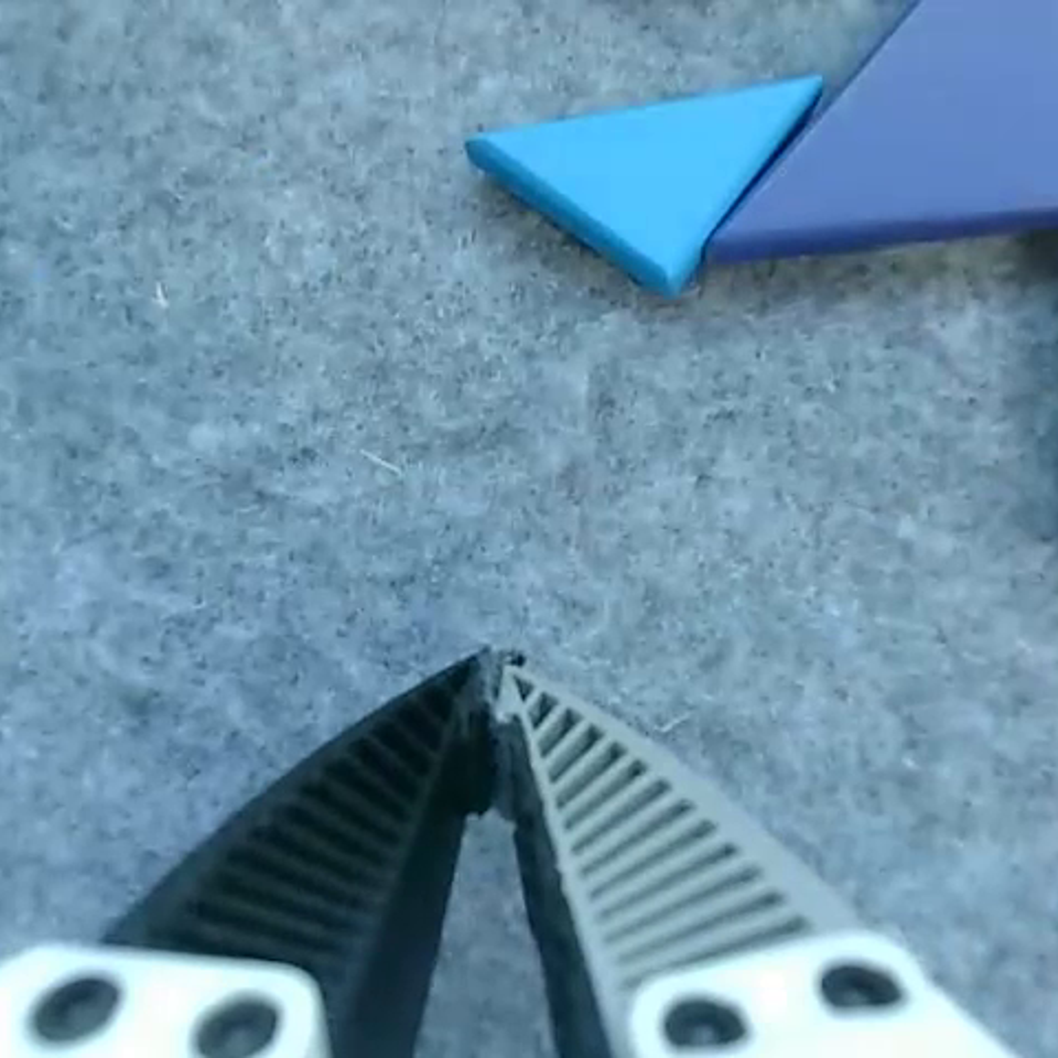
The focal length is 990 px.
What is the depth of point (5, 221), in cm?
14.5
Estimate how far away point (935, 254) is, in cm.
12.9
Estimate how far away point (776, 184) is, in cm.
12.5
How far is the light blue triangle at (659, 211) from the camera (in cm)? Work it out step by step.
Real span ≈ 2.4 cm
Edge pixels: (642, 106), (674, 293)
Span in pixels = √((674 − 642)² + (293 − 106)²) = 190 px
Depth = focal length × real span ÷ span in pixels = 990 × 2.4 ÷ 190 = 12.5 cm
